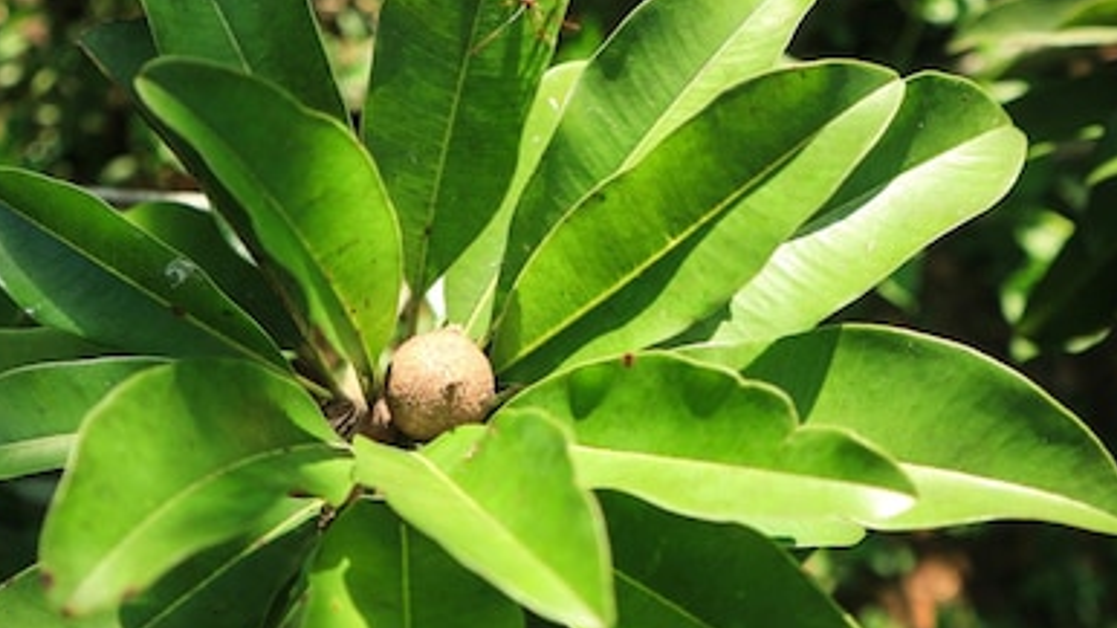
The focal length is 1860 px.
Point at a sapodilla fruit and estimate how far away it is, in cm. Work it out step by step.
Location: (438, 383)
Edges: (395, 426), (476, 345)
Span in the image = √((476 - 395)² + (426 - 345)²) = 115 px
Real span ≈ 2.5 cm
Distance from the camera = focal length × real span / span in the image = 1860 × 2.5 / 115 = 40.4 cm
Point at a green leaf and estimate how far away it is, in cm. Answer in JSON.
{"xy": [461, 44], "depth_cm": 41.8}
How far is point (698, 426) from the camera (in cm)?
36.8
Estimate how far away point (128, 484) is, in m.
0.341
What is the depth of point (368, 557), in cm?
37.6
